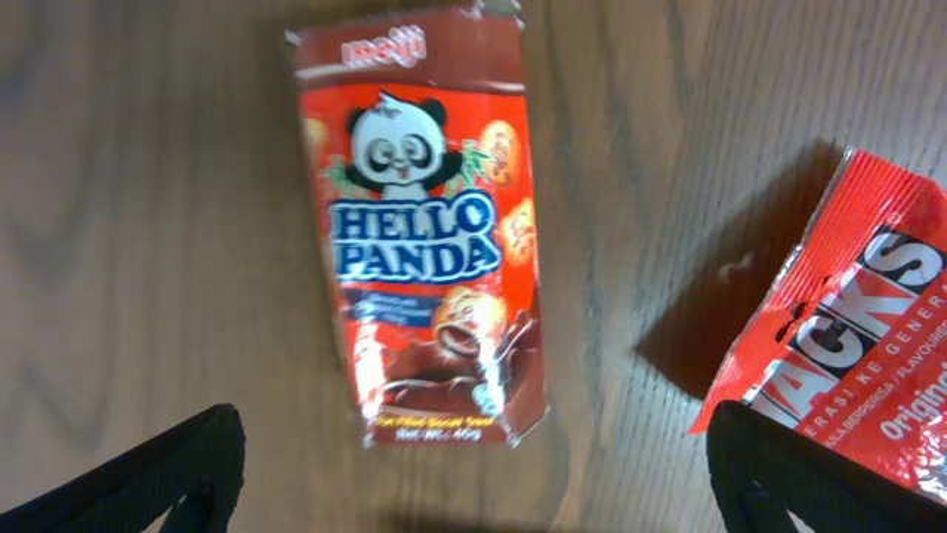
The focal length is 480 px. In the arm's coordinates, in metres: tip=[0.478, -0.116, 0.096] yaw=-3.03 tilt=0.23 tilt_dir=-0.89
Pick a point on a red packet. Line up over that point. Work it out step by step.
Red packet: pixel (409, 76)
Spot straight below the gripper: (493, 328)
Offset right in the image: about -0.026 m
Offset up in the image: about 0.076 m
Image right, in the arm's axes = (cos(yaw), sin(yaw)) = (cos(-3.03), sin(-3.03)) = (-0.994, -0.111)
Image up, in the arm's axes = (-sin(yaw), cos(yaw)) = (0.111, -0.994)
Move = offset right * image right + offset up * image up = -0.026 * (-0.994, -0.111) + 0.076 * (0.111, -0.994) = (0.034, -0.073) m
New position = tip + move = (0.478, -0.116) + (0.034, -0.073) = (0.512, -0.189) m
Length of the move = sqrt(0.034^2 + (-0.073)^2) = 0.081 m
Already lined up (within 0.02 m)? 0.081 >= 0.02, so no
